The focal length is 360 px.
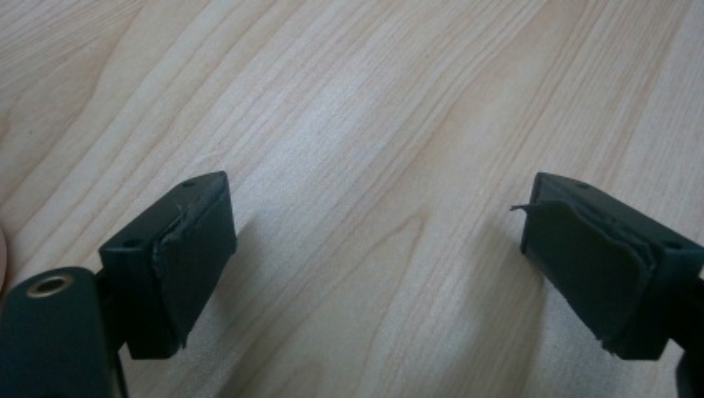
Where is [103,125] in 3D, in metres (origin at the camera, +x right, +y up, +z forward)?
(-0.081, 0.024, 0.117)

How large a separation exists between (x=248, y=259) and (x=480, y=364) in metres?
0.066

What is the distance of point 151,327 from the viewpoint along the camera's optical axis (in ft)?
0.206

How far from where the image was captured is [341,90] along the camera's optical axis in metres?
0.124

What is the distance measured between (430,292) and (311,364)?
36 mm

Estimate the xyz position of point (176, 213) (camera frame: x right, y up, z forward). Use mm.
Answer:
(-34, -3, 70)

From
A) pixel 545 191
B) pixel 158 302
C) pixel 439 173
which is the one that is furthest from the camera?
pixel 439 173

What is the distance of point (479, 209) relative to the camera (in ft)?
0.347

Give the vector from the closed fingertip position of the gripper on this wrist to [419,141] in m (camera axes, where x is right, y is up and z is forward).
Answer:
(0.012, 0.020, 0.004)

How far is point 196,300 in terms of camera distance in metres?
0.072

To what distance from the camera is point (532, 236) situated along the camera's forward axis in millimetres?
92

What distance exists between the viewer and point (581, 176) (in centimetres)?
11.1

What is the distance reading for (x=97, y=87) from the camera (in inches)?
4.88

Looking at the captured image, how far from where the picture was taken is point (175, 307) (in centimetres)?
6.5

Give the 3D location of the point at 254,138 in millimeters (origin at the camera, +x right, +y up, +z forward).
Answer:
(-31, 20, 115)

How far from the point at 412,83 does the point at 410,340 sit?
3.29 inches

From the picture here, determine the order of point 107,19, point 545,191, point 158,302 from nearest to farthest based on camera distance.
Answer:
point 158,302
point 545,191
point 107,19

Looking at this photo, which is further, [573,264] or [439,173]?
[439,173]

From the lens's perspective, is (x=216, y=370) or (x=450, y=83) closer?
(x=216, y=370)

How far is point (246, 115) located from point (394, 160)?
5.1 centimetres

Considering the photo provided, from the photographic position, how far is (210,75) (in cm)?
12.6

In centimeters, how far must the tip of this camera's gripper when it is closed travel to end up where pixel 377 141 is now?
2.1

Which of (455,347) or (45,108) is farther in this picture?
(45,108)

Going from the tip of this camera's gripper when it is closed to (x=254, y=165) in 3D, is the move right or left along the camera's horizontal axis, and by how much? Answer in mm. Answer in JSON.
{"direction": "left", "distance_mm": 40}

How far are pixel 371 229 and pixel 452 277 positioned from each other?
26 millimetres

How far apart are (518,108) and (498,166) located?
2.5 cm

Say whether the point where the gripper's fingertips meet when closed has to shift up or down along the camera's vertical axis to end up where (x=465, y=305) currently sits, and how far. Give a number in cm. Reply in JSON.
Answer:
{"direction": "down", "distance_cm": 2.6}
